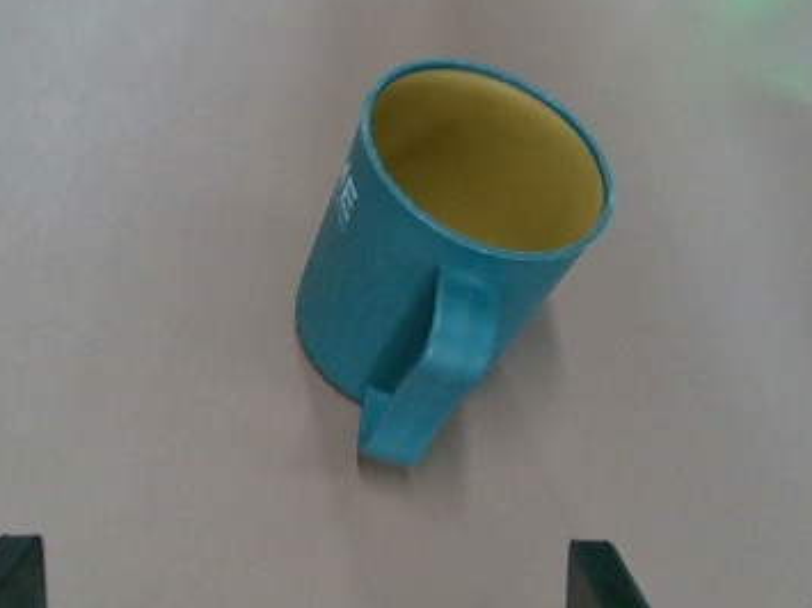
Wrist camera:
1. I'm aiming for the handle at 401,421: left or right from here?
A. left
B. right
B
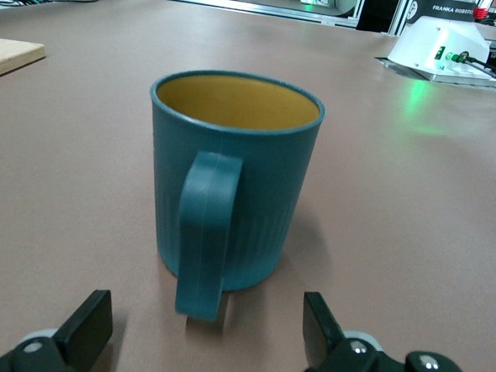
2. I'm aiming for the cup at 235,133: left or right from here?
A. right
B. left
A
